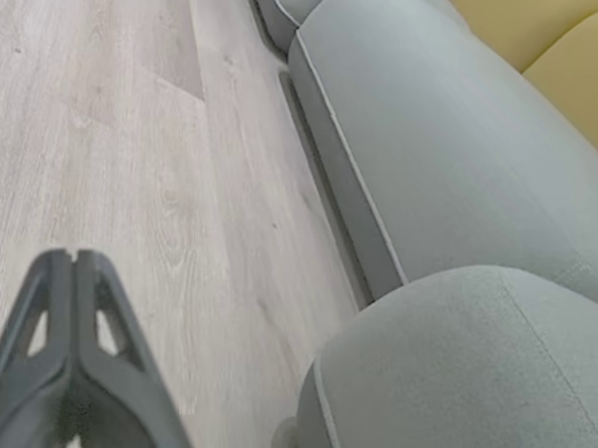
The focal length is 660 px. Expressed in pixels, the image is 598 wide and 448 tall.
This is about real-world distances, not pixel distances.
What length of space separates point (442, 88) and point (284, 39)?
2.440 feet

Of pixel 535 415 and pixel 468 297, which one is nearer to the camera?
pixel 535 415

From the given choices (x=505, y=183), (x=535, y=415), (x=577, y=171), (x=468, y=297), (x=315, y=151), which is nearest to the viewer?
(x=535, y=415)

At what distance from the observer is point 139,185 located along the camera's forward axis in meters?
1.015

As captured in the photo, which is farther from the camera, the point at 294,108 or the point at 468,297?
the point at 294,108

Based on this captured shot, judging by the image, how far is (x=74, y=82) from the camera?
1.092m

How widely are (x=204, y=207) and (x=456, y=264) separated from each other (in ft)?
1.258

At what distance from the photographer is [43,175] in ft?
2.821

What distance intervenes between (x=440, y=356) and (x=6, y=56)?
78.8 centimetres

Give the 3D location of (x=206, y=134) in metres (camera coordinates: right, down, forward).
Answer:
(-0.178, -0.177, 1.298)

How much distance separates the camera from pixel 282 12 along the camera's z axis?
194.2 cm

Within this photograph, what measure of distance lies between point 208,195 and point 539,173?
502 mm

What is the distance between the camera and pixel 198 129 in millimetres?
1290

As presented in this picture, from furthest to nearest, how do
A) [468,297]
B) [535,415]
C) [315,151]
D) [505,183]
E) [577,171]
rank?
[315,151] → [577,171] → [505,183] → [468,297] → [535,415]

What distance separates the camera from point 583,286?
38.85 inches

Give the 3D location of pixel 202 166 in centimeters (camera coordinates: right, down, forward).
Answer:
(-17.1, -10.5, 119.6)

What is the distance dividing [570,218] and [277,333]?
0.437 metres

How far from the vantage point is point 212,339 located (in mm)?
887

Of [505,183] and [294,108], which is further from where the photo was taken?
[294,108]

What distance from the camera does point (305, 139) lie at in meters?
1.634

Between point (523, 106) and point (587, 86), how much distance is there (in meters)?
0.516

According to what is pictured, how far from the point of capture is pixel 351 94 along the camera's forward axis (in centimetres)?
149.5

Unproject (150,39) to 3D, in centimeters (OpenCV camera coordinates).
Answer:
(-32.6, -42.1, 144.7)
